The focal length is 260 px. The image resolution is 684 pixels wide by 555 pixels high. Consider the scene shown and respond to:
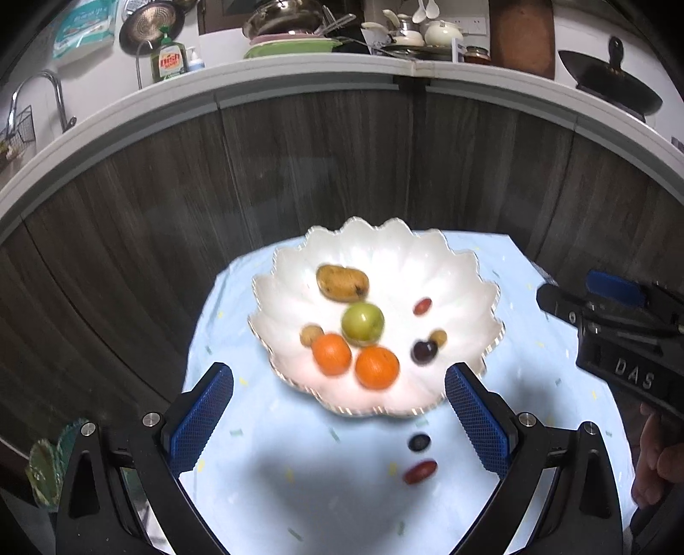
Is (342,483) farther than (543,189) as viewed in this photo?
No

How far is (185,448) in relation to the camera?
0.062m

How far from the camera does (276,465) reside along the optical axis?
0.679 ft

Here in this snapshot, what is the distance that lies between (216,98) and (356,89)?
273mm

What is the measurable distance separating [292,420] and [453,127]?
0.606m

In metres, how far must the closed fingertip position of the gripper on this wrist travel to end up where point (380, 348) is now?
0.132

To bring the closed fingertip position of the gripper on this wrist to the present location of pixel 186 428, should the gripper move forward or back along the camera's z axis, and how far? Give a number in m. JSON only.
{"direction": "back", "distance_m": 0.066}

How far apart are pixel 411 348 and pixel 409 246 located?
0.517 ft

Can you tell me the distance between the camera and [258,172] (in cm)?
41.6

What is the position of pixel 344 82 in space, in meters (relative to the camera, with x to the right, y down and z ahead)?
(0.009, -0.399, 0.388)

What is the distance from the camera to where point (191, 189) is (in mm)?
360

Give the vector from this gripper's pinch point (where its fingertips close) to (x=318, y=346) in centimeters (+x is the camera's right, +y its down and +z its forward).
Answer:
(-2.1, 2.0, 12.4)

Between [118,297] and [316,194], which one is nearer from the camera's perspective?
[118,297]

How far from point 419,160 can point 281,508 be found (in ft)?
2.340

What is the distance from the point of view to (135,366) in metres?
0.454

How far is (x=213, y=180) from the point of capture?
37.6cm

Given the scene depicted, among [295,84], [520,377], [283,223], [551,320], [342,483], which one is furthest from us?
[283,223]

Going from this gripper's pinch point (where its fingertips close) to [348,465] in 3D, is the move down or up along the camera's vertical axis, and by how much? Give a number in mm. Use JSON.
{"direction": "down", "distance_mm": 130}

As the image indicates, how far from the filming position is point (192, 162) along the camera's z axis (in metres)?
0.335

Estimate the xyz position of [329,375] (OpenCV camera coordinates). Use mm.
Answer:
(-11, 89, 265)

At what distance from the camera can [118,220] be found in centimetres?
30.2

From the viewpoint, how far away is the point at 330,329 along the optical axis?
0.319m

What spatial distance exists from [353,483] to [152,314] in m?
0.472

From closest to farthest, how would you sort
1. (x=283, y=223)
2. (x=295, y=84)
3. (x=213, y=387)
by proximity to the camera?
(x=213, y=387)
(x=295, y=84)
(x=283, y=223)

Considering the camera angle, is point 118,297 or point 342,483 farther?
point 118,297

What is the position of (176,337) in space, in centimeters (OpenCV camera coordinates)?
(-36.0, 10.4, 49.4)

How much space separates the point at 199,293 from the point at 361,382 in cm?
39.3
